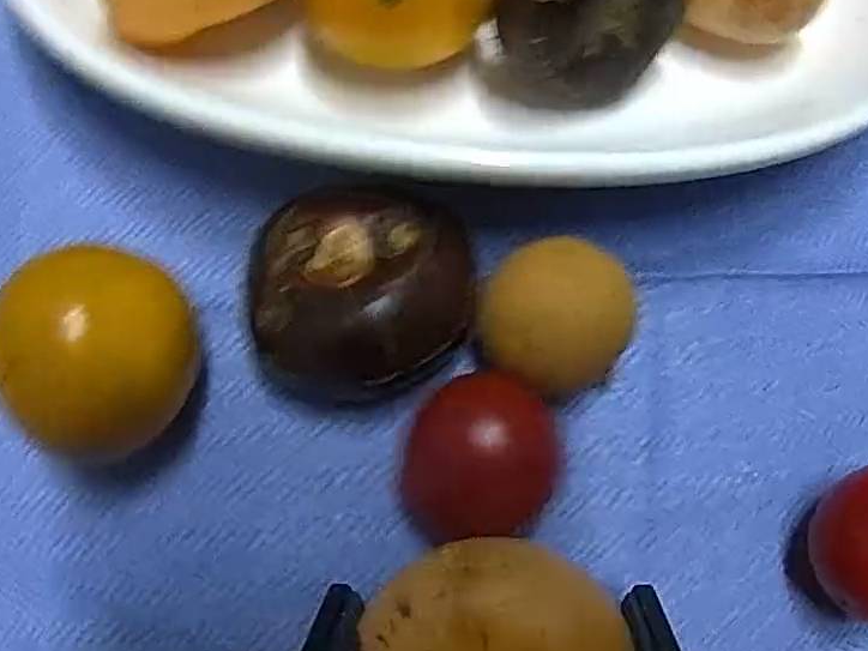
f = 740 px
Width-wise, the speckled tan fruit seen at (560, 302) comes in at 2.5 cm.
The nearer to the camera, of the red tomato seen at (480, 453) and the white oval plate, is the red tomato.
The real-world distance between the red tomato seen at (480, 453) and the white oval plate seen at (706, 113) is approximately 9.1 cm.
